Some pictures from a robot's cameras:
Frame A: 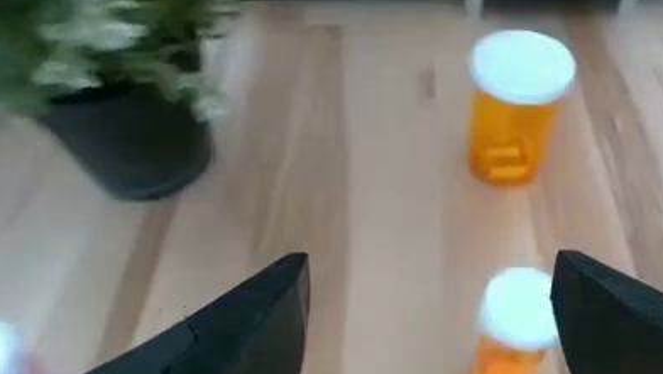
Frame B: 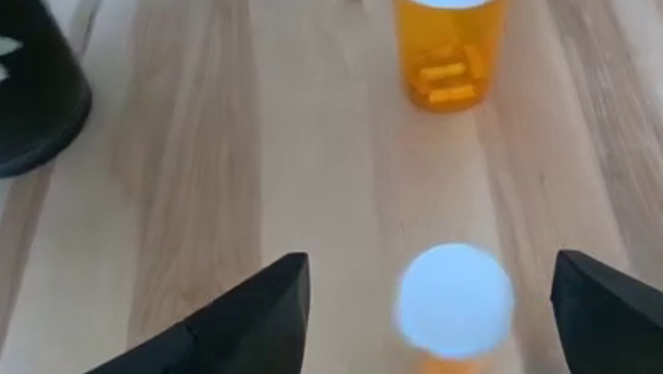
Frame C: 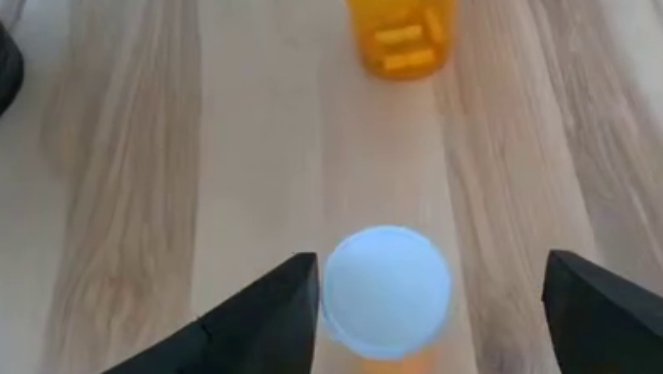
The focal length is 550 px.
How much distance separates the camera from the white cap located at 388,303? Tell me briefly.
The camera is 4.3 in from the white cap located at 388,303.
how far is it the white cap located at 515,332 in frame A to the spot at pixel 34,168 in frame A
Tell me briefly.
Close to 10.9 in.
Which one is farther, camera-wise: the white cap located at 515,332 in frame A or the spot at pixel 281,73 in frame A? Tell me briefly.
The farther one is the spot at pixel 281,73 in frame A.
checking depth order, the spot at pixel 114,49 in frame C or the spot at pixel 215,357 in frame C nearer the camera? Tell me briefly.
The spot at pixel 215,357 in frame C.
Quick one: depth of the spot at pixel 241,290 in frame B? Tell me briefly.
Close to 3.5 in.
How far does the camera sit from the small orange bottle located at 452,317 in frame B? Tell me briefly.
I'd say 4.9 in.
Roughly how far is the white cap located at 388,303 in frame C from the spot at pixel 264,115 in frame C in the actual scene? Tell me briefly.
Around 4.8 in.
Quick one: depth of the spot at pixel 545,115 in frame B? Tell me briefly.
That's 8.6 in.
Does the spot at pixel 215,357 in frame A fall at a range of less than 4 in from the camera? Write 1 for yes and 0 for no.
1
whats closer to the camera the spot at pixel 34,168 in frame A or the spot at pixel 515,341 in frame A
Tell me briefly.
Closer: the spot at pixel 515,341 in frame A
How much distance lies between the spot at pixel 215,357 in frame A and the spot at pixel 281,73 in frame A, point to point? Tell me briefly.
Close to 12.0 in.
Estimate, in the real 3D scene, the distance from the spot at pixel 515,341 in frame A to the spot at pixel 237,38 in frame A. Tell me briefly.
It comes to 11.5 in.
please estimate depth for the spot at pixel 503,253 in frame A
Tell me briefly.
About 9.9 in.
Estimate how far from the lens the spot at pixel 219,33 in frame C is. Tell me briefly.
About 9.3 in.
